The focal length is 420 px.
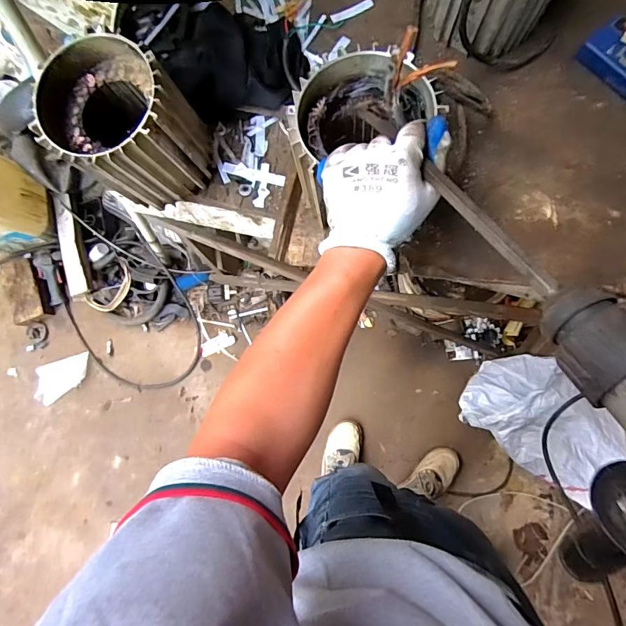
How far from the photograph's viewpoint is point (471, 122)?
0.52 meters

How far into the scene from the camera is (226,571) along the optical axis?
190 millimetres

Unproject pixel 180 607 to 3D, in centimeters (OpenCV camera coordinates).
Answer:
(-5.2, 11.6, 16.3)

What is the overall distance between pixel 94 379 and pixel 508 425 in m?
1.19

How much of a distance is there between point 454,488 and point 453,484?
10 mm

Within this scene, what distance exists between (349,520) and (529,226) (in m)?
0.42

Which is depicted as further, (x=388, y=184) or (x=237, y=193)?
(x=237, y=193)

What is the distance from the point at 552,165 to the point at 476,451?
92.5 centimetres

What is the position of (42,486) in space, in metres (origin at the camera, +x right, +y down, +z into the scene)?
(-0.837, 0.538, 1.287)

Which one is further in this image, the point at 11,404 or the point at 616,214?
the point at 11,404

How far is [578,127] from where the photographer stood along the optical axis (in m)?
0.51

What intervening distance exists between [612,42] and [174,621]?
67.5 cm

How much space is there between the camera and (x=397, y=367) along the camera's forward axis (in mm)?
1267

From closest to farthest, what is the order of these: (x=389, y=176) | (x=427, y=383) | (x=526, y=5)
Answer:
(x=389, y=176), (x=526, y=5), (x=427, y=383)

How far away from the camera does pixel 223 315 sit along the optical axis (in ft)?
4.31

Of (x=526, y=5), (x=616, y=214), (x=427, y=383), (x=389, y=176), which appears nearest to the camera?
(x=389, y=176)

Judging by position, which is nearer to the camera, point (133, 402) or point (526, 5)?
point (526, 5)

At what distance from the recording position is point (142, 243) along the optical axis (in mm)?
1171

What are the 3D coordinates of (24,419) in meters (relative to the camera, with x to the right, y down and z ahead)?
(-0.910, 0.336, 1.308)

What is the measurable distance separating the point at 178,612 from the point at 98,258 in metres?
1.25

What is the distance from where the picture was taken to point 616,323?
8.56 inches

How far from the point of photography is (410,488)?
1128mm

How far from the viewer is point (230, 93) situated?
48.9cm
